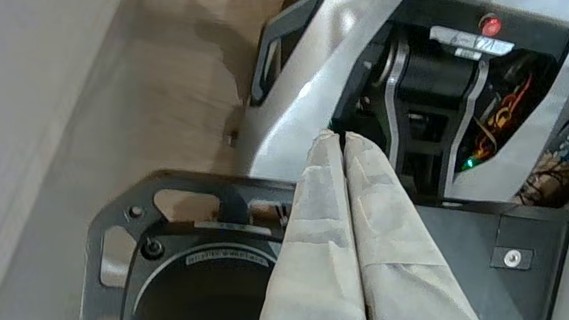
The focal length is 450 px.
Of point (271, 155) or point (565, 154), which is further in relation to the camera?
point (565, 154)

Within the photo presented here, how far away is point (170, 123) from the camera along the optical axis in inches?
44.05

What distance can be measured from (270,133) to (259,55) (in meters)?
0.14

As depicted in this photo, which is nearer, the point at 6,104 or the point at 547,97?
the point at 6,104

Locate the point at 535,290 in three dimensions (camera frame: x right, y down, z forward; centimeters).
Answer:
(17.4, 9.1, 29.7)

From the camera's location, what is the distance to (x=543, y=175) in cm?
118.0

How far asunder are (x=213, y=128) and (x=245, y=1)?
1.181ft

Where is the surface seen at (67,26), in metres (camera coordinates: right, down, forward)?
(-0.312, -0.192, 0.655)

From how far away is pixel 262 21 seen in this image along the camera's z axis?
907 millimetres

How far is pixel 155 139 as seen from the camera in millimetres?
1158

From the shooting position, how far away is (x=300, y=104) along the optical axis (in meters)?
0.71

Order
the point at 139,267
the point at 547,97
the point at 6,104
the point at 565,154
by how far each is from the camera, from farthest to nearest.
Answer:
the point at 565,154
the point at 547,97
the point at 6,104
the point at 139,267

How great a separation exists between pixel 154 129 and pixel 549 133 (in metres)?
0.87

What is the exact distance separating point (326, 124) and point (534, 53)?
34.4cm

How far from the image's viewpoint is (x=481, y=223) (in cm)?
28.5

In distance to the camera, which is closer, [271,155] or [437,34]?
[437,34]

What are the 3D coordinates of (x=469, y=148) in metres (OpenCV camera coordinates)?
(0.351, -0.022, 0.829)

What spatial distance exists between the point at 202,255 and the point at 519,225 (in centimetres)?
21.1

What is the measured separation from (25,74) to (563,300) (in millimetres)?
623

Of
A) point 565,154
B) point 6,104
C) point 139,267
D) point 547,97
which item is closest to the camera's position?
point 139,267

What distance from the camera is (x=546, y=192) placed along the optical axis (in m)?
1.23

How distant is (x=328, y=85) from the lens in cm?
68.6

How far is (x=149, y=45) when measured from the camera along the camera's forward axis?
0.95 m
